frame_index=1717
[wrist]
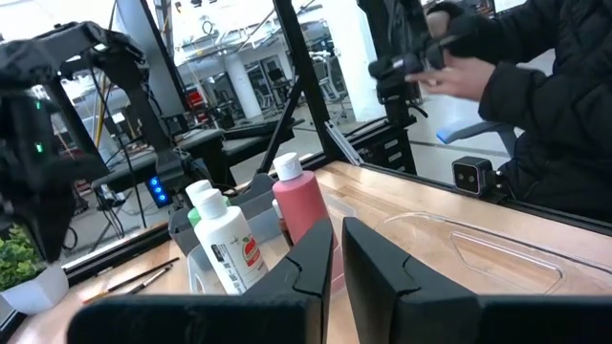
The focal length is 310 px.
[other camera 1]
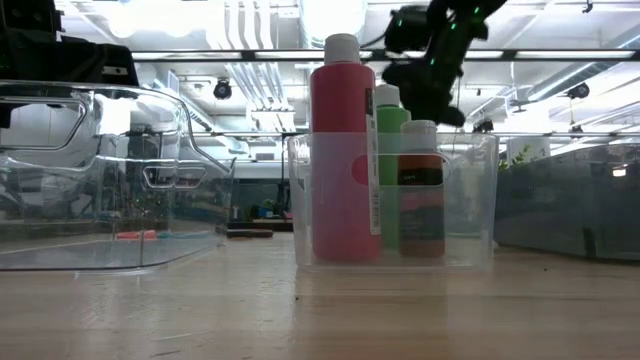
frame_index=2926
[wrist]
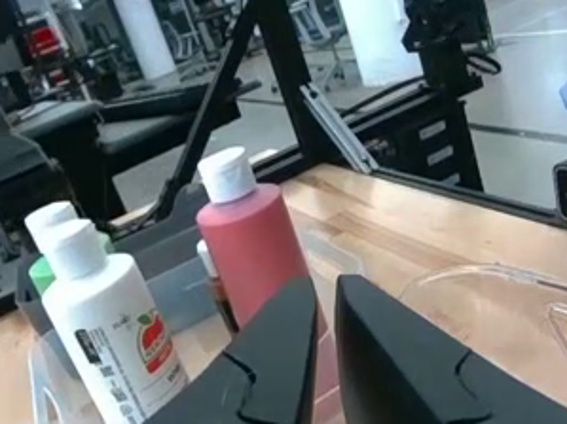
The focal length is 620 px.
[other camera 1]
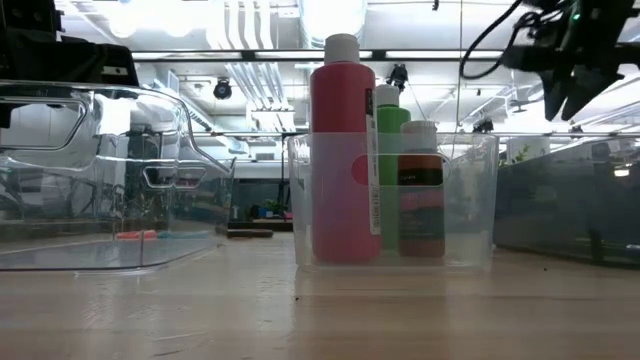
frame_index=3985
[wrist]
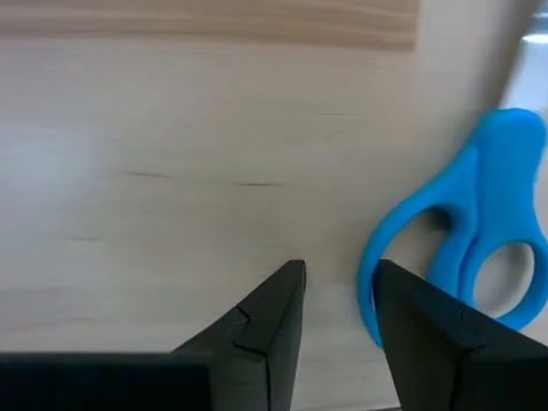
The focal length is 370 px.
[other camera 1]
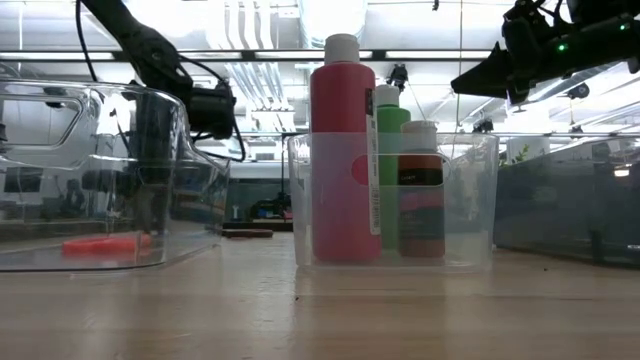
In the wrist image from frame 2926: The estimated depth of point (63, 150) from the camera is 115.4 cm.
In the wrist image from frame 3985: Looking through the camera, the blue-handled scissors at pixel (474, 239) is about 10.1 cm away.
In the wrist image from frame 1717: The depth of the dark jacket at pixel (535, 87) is 42.7 cm.
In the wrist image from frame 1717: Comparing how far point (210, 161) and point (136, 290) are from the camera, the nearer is point (136, 290).
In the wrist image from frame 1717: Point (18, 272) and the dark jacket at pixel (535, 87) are 87.5 cm apart.
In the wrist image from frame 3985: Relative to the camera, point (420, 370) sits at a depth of 7.2 cm.
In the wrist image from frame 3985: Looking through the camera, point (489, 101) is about 9.4 cm away.
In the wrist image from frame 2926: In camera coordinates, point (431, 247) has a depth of 53.0 cm.
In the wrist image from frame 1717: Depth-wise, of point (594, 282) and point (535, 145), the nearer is point (594, 282).
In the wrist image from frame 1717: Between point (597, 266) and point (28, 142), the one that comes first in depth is point (597, 266).
